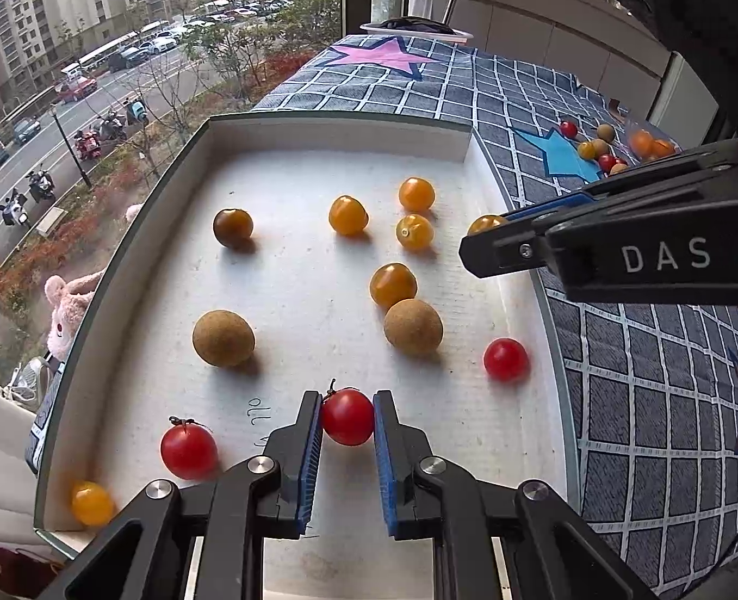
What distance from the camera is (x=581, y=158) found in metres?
0.291

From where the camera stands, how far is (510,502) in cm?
6.6

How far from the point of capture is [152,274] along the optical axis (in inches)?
6.59

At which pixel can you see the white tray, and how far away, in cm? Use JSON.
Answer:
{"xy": [147, 323], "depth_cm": 15.0}

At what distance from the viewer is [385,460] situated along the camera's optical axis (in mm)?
84

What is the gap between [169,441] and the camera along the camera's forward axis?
0.100 meters

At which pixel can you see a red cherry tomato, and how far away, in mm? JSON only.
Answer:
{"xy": [347, 416], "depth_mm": 110}

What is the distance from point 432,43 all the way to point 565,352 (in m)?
0.596

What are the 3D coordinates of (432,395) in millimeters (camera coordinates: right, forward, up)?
(28, 141, -41)

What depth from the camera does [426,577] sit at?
96 millimetres

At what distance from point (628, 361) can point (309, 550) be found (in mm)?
200

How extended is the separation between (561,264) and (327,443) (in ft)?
0.349

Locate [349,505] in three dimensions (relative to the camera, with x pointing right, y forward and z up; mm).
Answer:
(-6, 112, -79)

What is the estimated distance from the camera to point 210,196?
8.22 inches

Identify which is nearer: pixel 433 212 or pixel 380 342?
pixel 380 342

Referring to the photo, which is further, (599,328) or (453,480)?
(599,328)

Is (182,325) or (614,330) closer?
(182,325)

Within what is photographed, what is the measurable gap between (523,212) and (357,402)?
0.107 m

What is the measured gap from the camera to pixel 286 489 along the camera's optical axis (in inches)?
2.75
